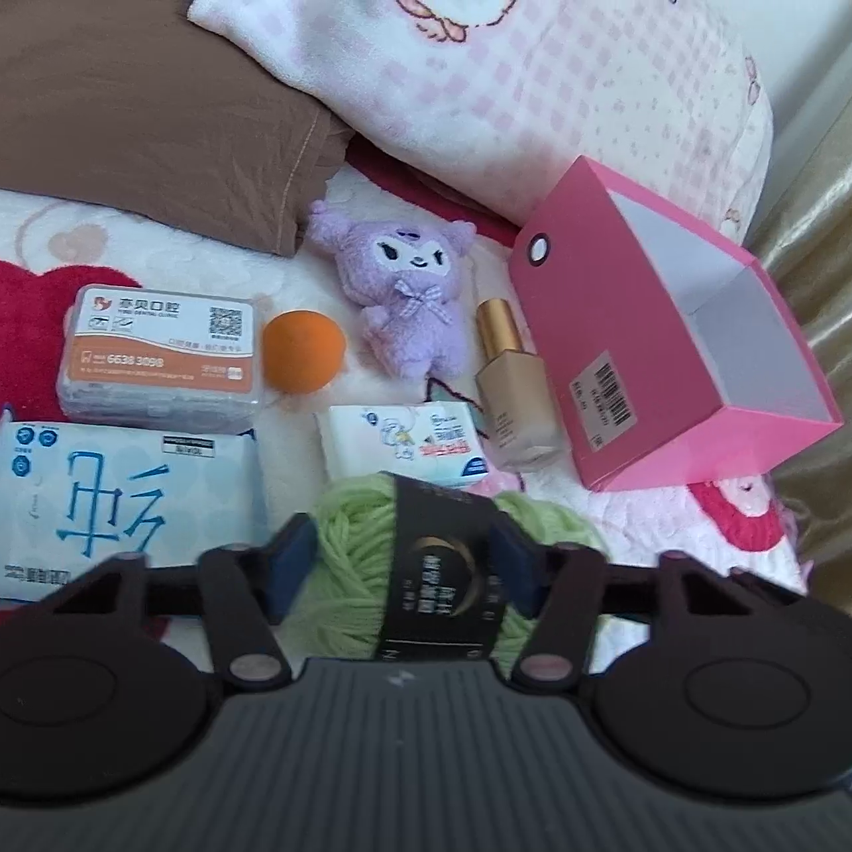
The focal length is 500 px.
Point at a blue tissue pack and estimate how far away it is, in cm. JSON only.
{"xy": [122, 497], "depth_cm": 16.1}
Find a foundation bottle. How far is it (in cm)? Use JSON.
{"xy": [516, 391], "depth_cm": 27.4}
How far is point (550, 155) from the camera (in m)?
0.331
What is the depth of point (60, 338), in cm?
19.2
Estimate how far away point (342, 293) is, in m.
0.282
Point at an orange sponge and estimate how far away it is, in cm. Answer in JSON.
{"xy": [303, 350], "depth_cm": 22.2}
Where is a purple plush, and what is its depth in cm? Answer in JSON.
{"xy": [399, 298], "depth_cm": 26.2}
